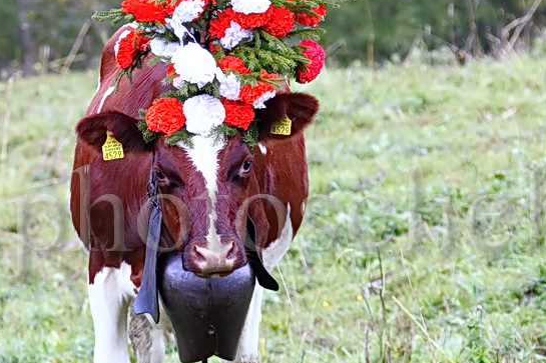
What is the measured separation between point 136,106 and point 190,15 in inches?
39.8

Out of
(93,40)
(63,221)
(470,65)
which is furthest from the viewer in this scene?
(93,40)

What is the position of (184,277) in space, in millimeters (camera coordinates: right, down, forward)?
(-329, 359, 8465)

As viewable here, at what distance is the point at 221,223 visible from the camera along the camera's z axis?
8436 mm

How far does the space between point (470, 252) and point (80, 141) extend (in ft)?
18.7

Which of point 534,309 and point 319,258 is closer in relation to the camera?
point 534,309

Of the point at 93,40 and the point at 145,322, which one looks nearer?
the point at 145,322

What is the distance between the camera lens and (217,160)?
8.59 m

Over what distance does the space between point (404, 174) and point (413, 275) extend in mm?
3707

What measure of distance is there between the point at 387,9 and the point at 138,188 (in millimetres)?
40066

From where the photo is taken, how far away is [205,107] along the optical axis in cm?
862

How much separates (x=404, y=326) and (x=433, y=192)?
416 centimetres

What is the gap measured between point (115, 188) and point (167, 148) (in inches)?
37.2

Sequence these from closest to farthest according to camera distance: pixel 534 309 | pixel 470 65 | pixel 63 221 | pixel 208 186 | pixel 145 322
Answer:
pixel 208 186 → pixel 145 322 → pixel 534 309 → pixel 63 221 → pixel 470 65

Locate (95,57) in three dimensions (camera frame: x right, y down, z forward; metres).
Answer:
(-3.52, -2.46, 44.96)

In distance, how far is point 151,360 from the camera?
10836mm

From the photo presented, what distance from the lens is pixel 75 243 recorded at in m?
17.9

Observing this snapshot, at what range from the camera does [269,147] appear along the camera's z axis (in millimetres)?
10259

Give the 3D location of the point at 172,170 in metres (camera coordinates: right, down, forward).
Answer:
(-0.38, -0.04, 8.70)

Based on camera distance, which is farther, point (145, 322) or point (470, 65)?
point (470, 65)

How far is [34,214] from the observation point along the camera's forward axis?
64.0 ft

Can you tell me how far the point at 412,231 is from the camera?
53.0ft

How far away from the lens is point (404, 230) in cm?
1634
